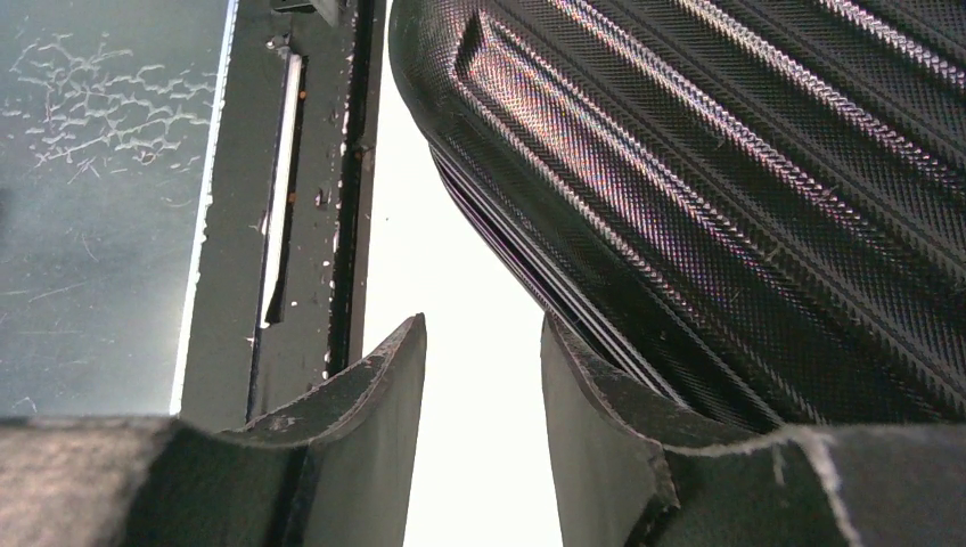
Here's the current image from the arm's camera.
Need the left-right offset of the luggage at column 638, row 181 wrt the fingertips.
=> right by 4.0 centimetres
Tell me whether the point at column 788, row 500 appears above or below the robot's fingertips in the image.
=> below
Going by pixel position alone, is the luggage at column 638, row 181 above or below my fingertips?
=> above
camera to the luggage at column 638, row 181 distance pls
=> 12.5 centimetres
